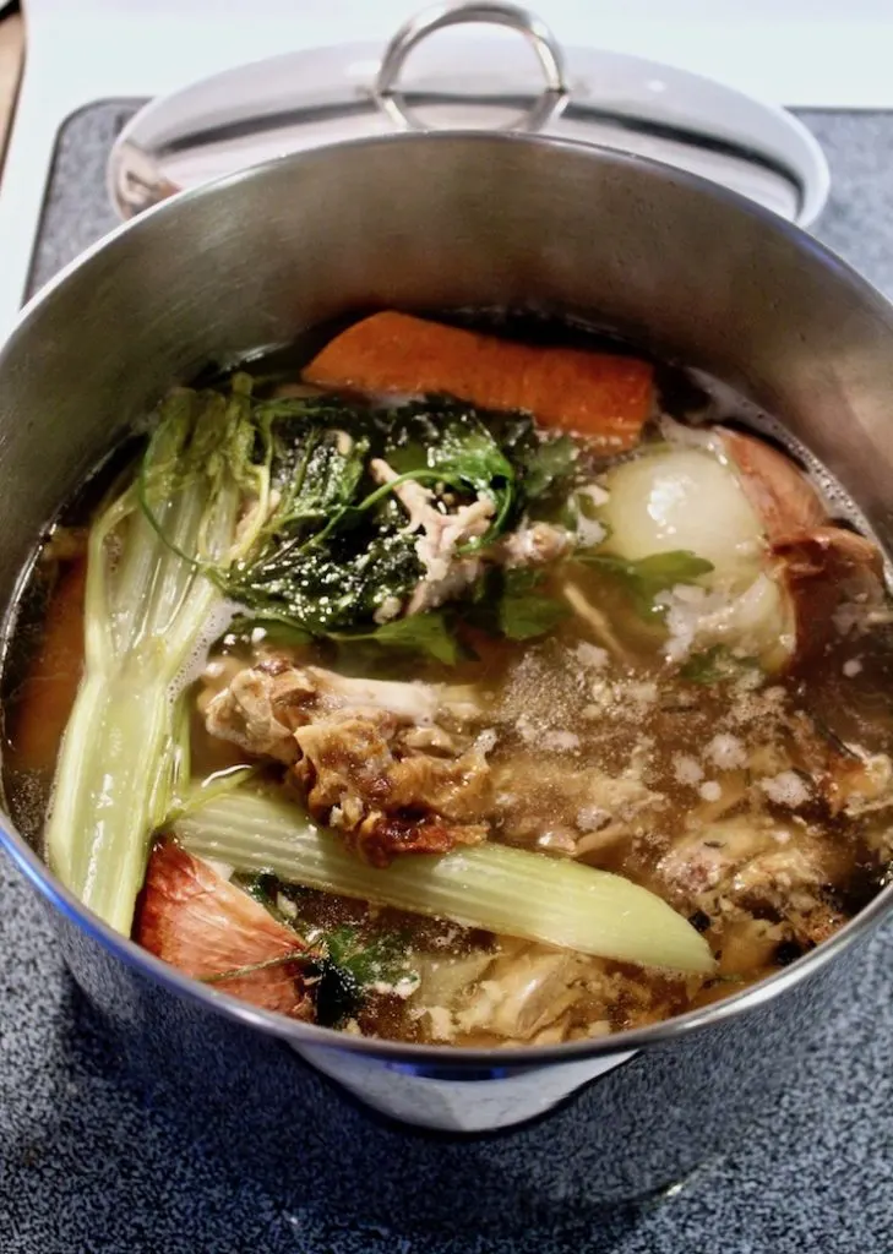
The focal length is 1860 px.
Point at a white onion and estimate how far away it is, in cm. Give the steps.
Location: (684, 512)
Opposite edges: (606, 481), (762, 543)
Span in pixels = √((762 - 606)² + (543 - 481)²) = 168 px
Real span ≈ 4.7 cm
Depth = focal length · real span / span in pixels = 1860 · 4.7 / 168 = 52.0 cm
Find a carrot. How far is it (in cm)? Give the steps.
Location: (491, 374)
Opposite edges: (326, 347), (652, 402)
Span in pixels = √((652 - 326)² + (402 - 347)²) = 331 px
Real span ≈ 9.8 cm
Depth = focal length · real span / span in pixels = 1860 · 9.8 / 331 = 55.1 cm
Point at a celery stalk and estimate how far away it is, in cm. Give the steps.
Location: (145, 644)
Opposite edges: (85, 900), (205, 397)
Span in pixels = √((205 - 85)² + (900 - 397)²) = 517 px
Real span ≈ 13.8 cm
Depth = focal length · real span / span in pixels = 1860 · 13.8 / 517 = 49.6 cm
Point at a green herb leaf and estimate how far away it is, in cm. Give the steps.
Location: (648, 573)
Opposite edges: (576, 560), (707, 573)
Span in pixels = √((707 - 576)² + (573 - 560)²) = 132 px
Real span ≈ 3.7 cm
Depth = focal length · real span / span in pixels = 1860 · 3.7 / 132 = 52.1 cm
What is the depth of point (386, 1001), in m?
0.441
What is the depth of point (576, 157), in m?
0.524
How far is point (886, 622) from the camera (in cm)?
51.3
